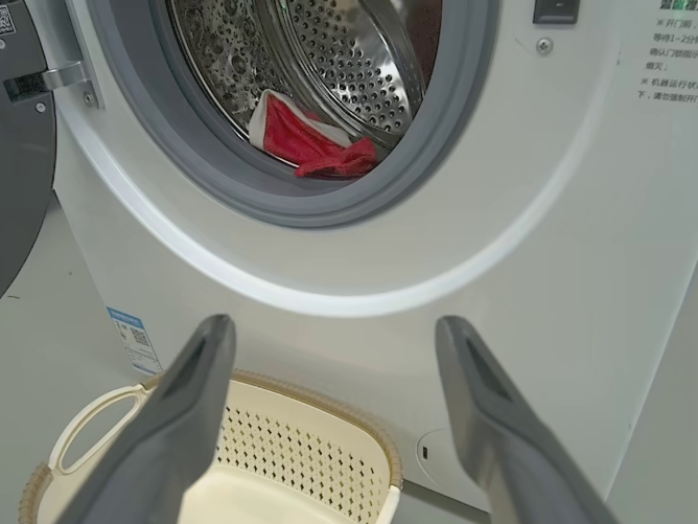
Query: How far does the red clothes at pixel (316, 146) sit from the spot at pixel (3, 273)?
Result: 0.287m
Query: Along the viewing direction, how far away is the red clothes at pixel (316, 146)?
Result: 0.481m
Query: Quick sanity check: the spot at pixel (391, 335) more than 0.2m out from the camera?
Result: Yes
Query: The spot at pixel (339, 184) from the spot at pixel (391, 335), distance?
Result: 0.121m
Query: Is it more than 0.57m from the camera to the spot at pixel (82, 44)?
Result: No
